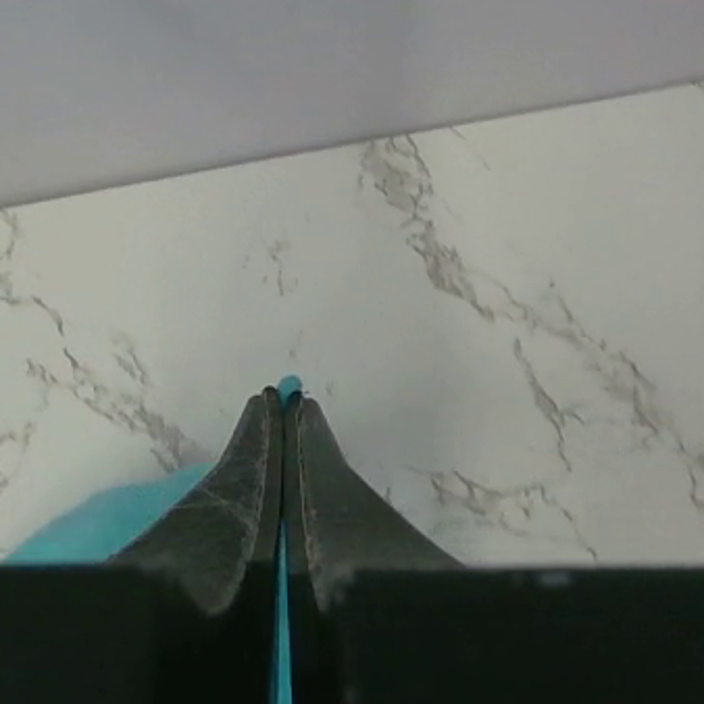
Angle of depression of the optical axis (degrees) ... 70
